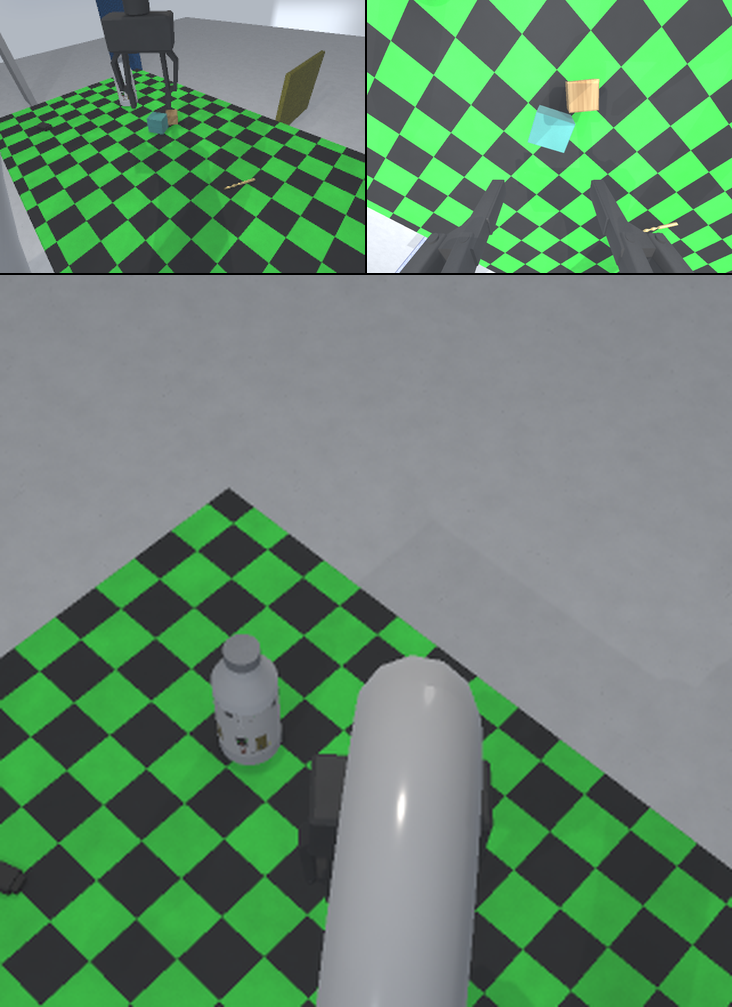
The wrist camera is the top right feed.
Does the extended centerline of the gripper come within 2 cm of the block near <551, 129>?

no

In this picture, the drill bit is left of the gripper or right?

right

How deep is the drill bit relative to the fingertips, in the gripper's pointing direction?

about 6.9 cm

Determine the axial distance between the fingertips and the block near <551, 129>.

about 4.3 cm

